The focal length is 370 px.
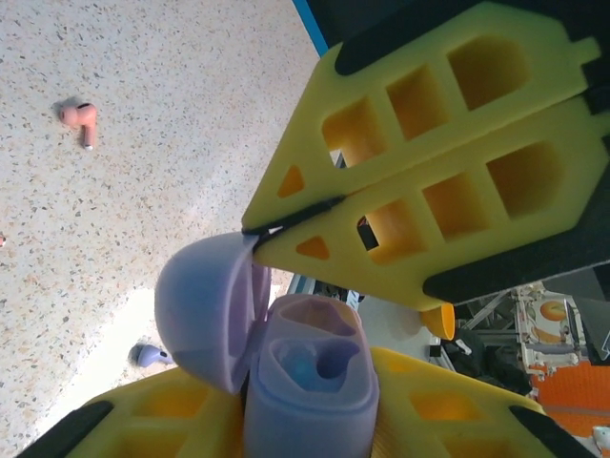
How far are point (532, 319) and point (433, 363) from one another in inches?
114.65

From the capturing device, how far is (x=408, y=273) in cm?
6.6

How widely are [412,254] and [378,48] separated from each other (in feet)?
0.12

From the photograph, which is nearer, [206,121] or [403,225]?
[403,225]

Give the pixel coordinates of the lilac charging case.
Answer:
(305, 382)

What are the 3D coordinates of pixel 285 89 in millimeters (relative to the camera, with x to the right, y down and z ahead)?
(-27, -191, 509)

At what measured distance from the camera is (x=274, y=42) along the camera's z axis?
0.50m

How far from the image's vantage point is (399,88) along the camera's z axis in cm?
6.6

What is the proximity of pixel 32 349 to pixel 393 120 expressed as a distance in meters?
0.26

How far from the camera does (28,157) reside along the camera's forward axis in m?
0.23

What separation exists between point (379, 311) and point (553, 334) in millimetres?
3017

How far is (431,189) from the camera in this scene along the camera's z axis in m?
0.07

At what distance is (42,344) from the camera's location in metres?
0.23

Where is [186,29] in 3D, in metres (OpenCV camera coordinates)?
(-0.119, -0.200, 0.369)

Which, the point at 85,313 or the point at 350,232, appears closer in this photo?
the point at 350,232

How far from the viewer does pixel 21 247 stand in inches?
8.85

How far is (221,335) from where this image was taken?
5.2 centimetres

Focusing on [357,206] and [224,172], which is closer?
[357,206]
